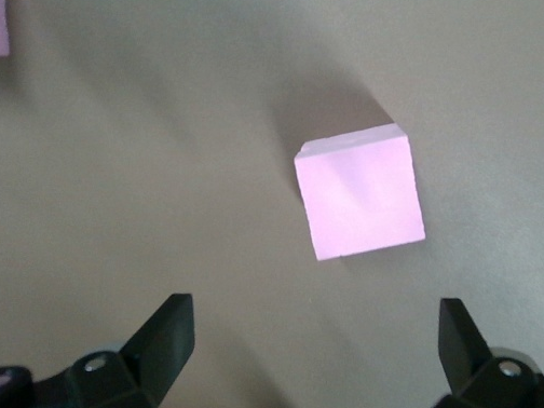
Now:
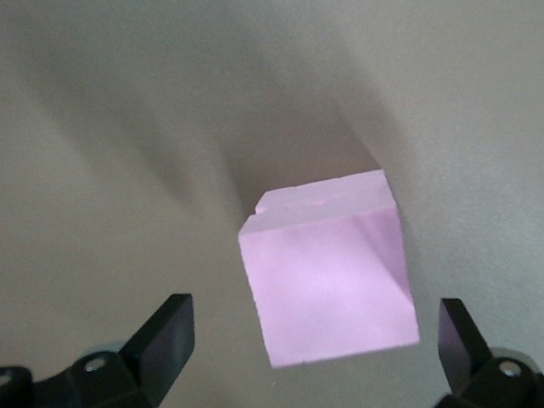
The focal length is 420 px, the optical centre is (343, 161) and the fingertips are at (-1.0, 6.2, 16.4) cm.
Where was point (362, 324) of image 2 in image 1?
[383, 226]
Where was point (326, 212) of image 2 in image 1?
[357, 144]
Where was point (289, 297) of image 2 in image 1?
[331, 205]
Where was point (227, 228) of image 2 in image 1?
[275, 172]
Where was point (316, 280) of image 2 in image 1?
[351, 193]
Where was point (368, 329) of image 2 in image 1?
[388, 230]
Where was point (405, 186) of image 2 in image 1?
[413, 136]
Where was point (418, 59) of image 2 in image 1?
[421, 38]
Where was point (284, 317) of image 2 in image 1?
[327, 221]
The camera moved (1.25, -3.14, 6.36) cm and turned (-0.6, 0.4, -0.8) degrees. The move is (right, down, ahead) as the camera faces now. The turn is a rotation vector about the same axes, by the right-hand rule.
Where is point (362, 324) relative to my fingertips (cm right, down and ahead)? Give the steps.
Match in image 1: (383, 226)
Lens distortion: small
Corrected for the turn = (383, 226) rotated by (0.6, -0.4, 0.8) degrees = (379, 222)
Parallax in y = 222 - 324 = -102 px
Pixels from centre = 222 - 161 = 61 px
Depth = (focal length * move down - pixels from centre * move ahead) / parallax = (420 * (-3.14) - 61 * 6.36) / (-102) = (-1318.8 - 387.96) / (-102) = -1706.76 / (-102) = 16.7 cm
Right of the camera = (x - centre x) * depth / focal length = (362 - 343) * 16.7 / 420 = 0.8 cm
Down from the camera = (y - centre y) * depth / focal length = (324 - 161) * 16.7 / 420 = 6.5 cm
Offset = (right, down, depth) - fingertips = (0.8, 6.5, 16.7) - (-1.0, 6.2, 16.4) = (1.8, 0.3, 0.3) cm
Between the fingers? yes
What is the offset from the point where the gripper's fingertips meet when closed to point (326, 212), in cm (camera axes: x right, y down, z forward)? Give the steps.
Match in image 1: (357, 144)
Lens distortion: small
Corrected for the turn = (357, 144) rotated by (0.6, -0.4, 0.8) degrees = (354, 140)
Parallax in y = 140 - 212 = -72 px
Pixels from centre = 140 - 161 = -21 px
Depth = (focal length * move down - pixels from centre * move ahead) / parallax = (420 * (-3.14) - (-21) * 6.36) / (-72) = (-1318.8 - (-133.56)) / (-72) = -1185.24 / (-72) = 16.5 cm
Right of the camera = (x - centre x) * depth / focal length = (326 - 343) * 16.5 / 420 = -0.7 cm
Down from the camera = (y - centre y) * depth / focal length = (212 - 161) * 16.5 / 420 = 2.0 cm
Offset = (right, down, depth) - fingertips = (-0.7, 2.0, 16.5) - (-1.0, 6.2, 16.4) = (0.3, -4.2, 0.1) cm
Between the fingers? no
